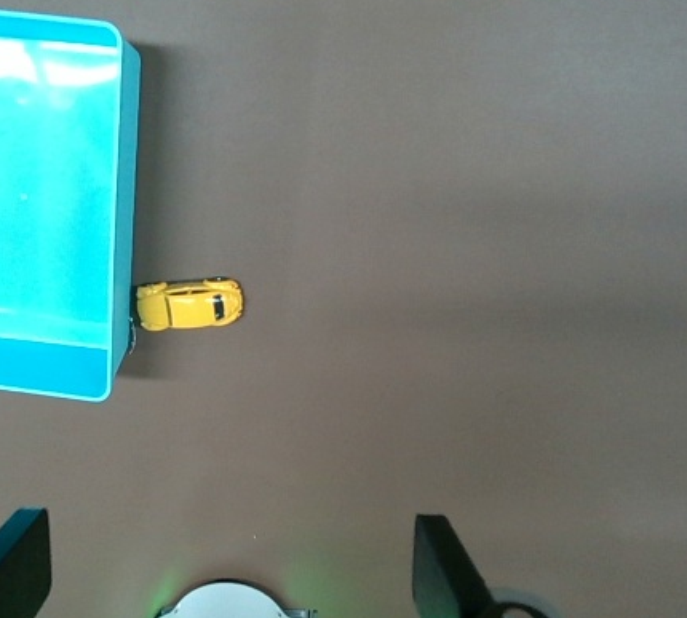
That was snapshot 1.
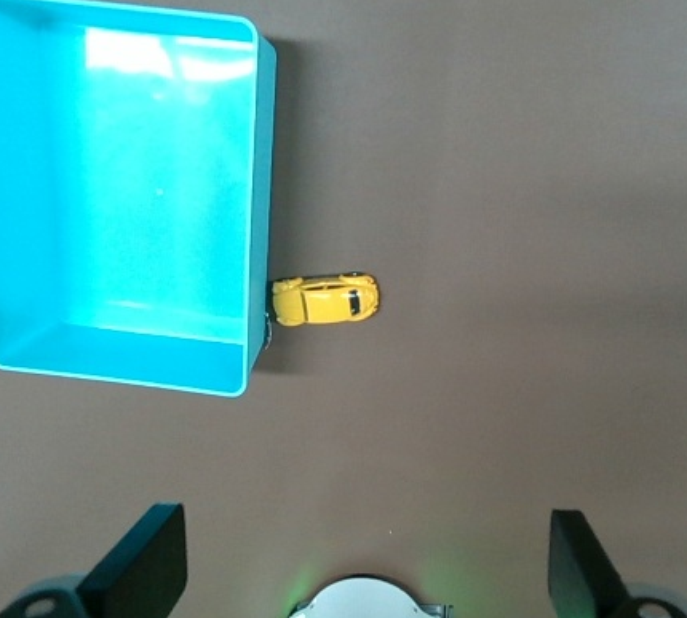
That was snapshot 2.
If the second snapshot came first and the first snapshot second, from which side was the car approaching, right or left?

Right

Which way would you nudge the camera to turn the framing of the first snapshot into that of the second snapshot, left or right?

Left

